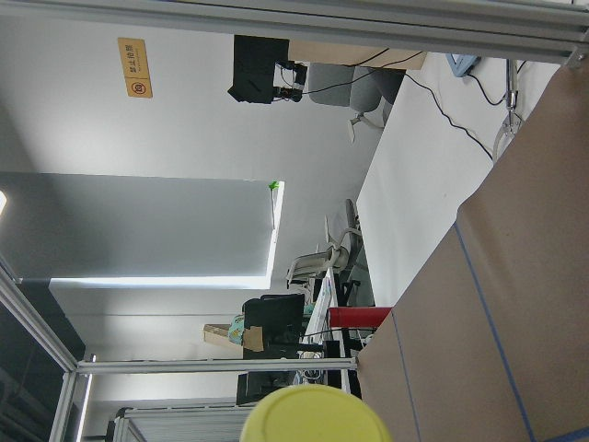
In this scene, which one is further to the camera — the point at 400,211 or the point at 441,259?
the point at 400,211

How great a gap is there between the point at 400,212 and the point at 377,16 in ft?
3.166

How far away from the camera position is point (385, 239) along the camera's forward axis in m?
1.507

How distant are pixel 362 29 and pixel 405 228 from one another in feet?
3.078

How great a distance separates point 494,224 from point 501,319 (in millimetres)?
154

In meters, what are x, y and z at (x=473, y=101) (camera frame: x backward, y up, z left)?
(-0.967, 0.268, -0.404)

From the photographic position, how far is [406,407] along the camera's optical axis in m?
1.043

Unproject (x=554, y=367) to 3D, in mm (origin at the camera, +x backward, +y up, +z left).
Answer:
(-569, -199, -348)

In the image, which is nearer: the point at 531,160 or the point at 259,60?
the point at 531,160

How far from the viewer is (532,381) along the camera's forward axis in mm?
610

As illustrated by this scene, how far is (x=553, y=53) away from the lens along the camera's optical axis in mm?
514

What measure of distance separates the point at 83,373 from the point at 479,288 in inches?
49.00

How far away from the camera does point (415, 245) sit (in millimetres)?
1256

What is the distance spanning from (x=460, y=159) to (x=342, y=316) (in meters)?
0.610

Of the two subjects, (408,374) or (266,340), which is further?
(266,340)

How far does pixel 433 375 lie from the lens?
2.994 feet

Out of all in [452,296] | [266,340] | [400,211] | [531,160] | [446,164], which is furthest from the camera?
[266,340]

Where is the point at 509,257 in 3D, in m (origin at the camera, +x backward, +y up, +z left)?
(-0.666, -0.059, -0.335)

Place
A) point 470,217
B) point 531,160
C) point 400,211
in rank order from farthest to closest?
point 400,211, point 470,217, point 531,160

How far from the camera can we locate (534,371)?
1.991ft

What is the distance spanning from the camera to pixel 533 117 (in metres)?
0.620

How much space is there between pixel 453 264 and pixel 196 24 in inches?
25.26

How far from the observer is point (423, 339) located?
95.6 centimetres
